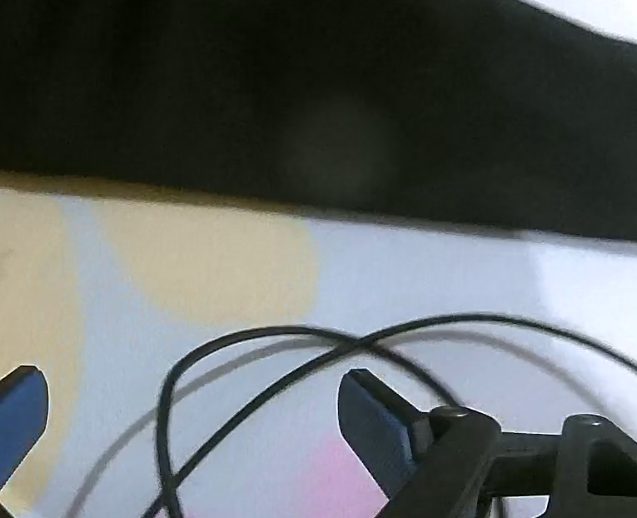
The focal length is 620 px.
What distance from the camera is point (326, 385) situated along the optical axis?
0.252 metres

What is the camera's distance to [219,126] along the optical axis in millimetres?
265

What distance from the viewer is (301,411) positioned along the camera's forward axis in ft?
0.811

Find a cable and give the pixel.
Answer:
(167,393)

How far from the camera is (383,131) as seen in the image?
27.5 cm

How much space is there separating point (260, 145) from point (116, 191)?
0.066 meters

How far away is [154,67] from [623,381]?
0.858ft

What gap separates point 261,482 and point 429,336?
92mm

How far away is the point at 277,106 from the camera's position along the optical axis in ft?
0.885

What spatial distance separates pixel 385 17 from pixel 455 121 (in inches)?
2.31

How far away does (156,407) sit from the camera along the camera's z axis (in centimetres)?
24.0

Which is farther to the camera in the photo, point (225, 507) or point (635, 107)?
point (635, 107)

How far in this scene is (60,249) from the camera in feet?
0.829

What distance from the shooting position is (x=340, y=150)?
0.892ft

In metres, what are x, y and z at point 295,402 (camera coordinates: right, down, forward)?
(-0.008, 0.057, 0.248)

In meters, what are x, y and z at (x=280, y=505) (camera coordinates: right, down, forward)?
(-0.012, 0.098, 0.237)
